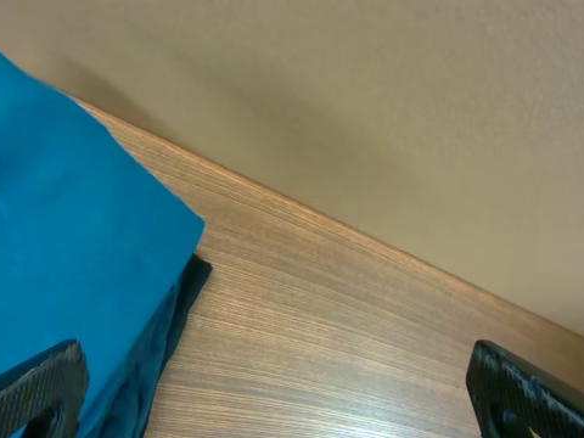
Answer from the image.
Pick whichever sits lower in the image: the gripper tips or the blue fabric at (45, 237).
the gripper tips
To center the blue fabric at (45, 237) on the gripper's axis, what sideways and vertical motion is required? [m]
left by 0.132 metres, down by 0.034 metres
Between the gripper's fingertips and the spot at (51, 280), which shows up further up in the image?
the spot at (51, 280)
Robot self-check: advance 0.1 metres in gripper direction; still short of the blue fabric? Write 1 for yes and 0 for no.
1
